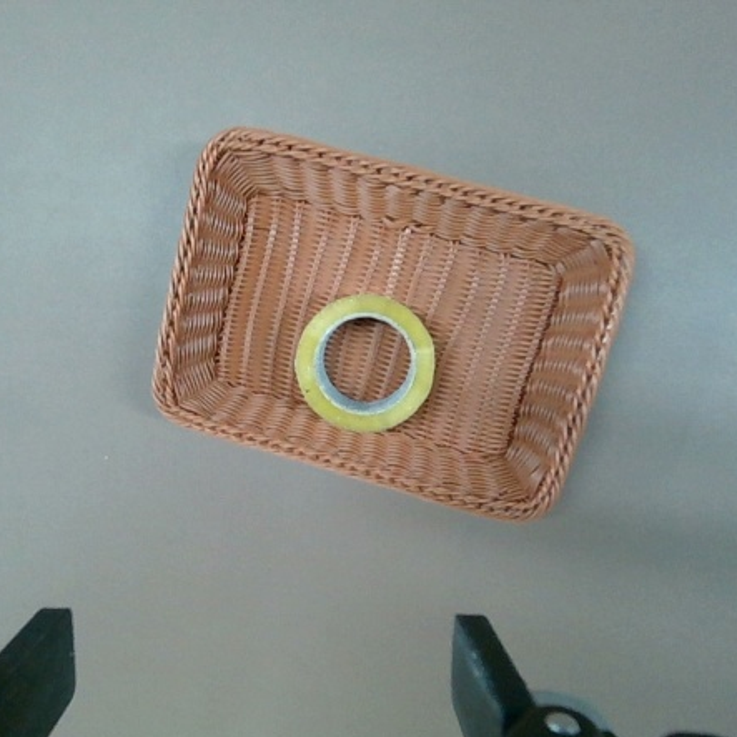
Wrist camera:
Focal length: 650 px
> A slot cut to match the width of the brown basket at x=296, y=225 is used for the tape. Is the slot too wide or too narrow for it?
a) too narrow
b) too wide
b
> If you moved each item into the custom-cut foam slot meant for the other, which would drop in easily, the tape or the brown basket at x=296, y=225?
a) the tape
b) the brown basket
a
